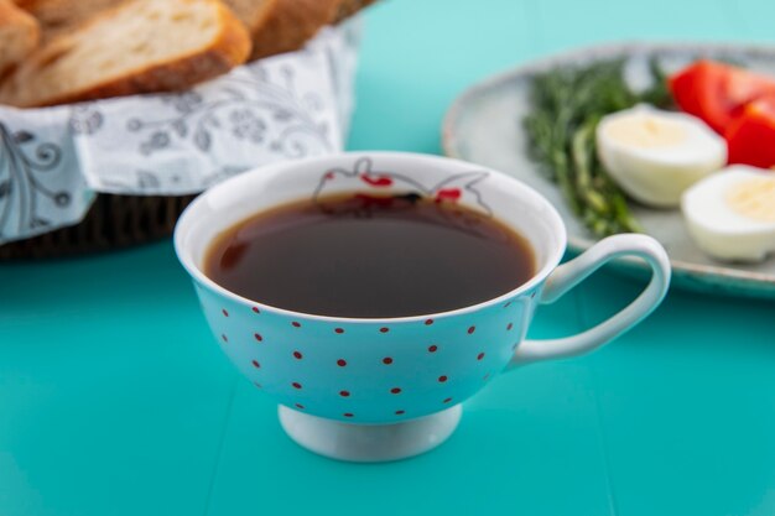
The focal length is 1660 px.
Depth reading at the blue polka dot cup? Roughly 0.401m from the viewpoint.
If I'm looking through this camera, how far away is the halved boiled egg @ 658,152? Looks like 0.575m.
Estimate how far the cup foot @ 369,434 lies from the blue polka dot cup @ 401,353 in the physical scene. About 0.047m apart.
Give the depth of the cup foot relative to the camera. Looks like 0.441m.
